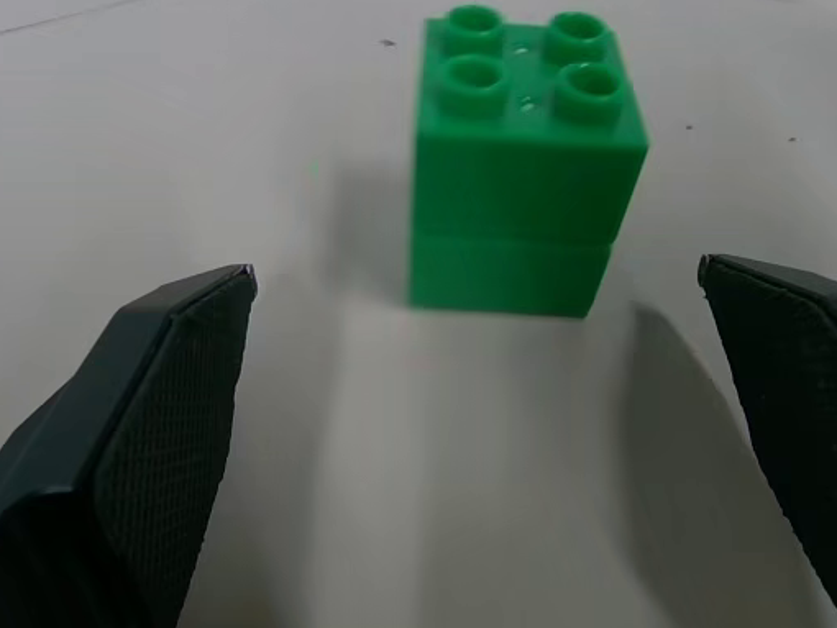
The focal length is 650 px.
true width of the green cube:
0.032 metres
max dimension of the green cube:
0.050 metres
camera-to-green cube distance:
0.095 metres
